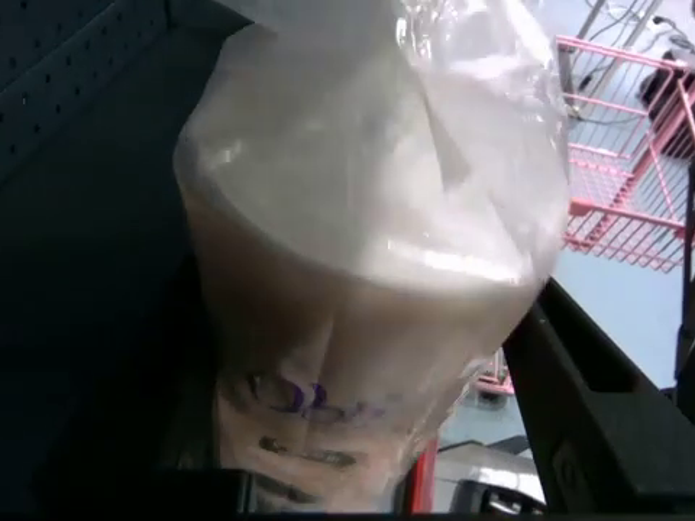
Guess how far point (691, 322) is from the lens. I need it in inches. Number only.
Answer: 17.5
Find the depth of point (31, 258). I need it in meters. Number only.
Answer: 0.272
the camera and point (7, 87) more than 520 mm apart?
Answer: No
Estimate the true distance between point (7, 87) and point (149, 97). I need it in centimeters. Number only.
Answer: 10.3
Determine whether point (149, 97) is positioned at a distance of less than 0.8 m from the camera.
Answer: Yes
